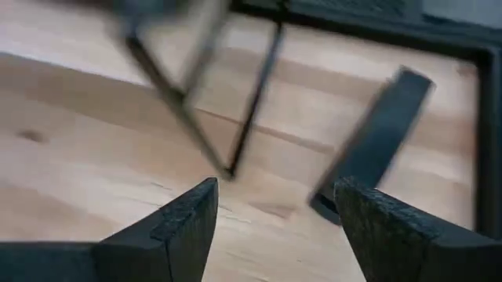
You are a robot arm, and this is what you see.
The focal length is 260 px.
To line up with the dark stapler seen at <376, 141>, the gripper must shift right.
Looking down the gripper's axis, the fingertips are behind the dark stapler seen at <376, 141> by 86 mm.
